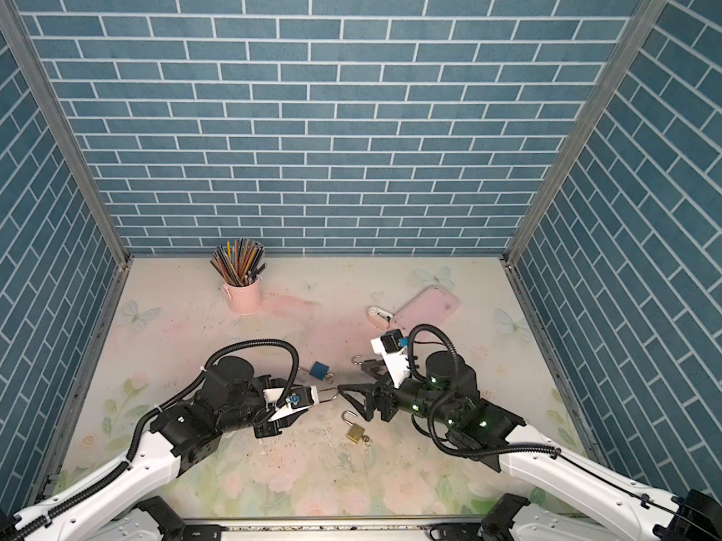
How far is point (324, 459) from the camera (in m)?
0.860
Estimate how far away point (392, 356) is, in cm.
67.9
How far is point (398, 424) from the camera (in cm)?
90.8
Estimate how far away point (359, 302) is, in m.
1.127
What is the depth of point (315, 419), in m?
0.916
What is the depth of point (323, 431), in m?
0.897
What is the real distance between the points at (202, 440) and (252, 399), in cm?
12.2
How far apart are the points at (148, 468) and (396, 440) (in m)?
0.556
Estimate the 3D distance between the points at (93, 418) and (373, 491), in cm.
62.9
